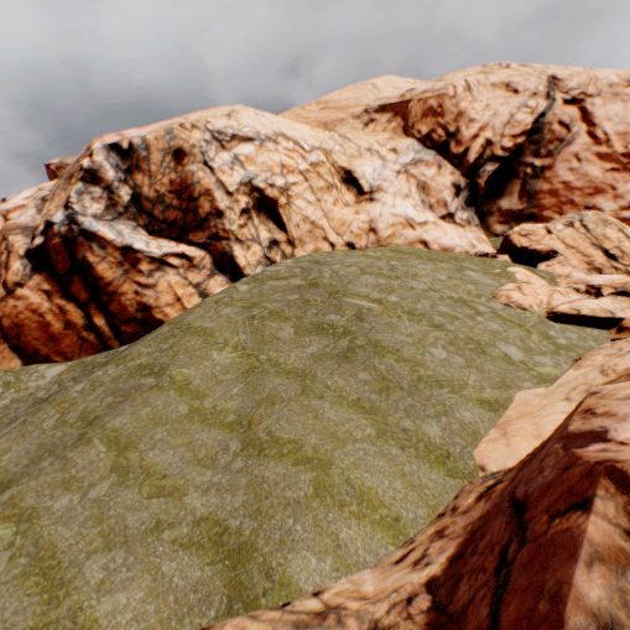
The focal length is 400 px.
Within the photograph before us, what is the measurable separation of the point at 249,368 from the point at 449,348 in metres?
8.29

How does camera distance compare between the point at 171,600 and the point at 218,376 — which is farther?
the point at 218,376

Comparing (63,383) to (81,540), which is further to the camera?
(63,383)

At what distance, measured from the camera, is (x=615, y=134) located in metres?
35.4

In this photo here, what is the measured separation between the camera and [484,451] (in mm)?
11911

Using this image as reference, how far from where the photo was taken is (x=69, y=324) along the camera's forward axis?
993 inches

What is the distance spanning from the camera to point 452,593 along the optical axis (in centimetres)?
564

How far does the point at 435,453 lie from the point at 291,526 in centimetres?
502

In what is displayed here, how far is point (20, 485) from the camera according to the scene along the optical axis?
12.8 meters

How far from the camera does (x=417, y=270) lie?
2357cm

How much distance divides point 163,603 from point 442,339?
1302 centimetres

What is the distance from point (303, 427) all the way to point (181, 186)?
19.7 metres

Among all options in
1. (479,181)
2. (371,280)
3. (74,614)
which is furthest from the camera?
(479,181)

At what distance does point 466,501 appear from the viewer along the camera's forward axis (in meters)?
9.17

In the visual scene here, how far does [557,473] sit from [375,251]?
24150 millimetres

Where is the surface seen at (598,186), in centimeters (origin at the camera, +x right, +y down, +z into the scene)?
(2512, -1143, 3575)

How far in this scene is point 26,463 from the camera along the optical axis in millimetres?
14109

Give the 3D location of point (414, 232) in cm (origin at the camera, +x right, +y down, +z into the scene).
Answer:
(788, -662, 3183)

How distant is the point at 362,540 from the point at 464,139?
3525cm

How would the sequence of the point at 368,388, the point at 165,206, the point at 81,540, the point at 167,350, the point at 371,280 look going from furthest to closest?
the point at 165,206, the point at 371,280, the point at 167,350, the point at 368,388, the point at 81,540

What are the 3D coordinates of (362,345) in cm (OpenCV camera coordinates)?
(194, 128, 1646)

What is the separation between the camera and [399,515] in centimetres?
991

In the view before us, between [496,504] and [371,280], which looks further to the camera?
[371,280]
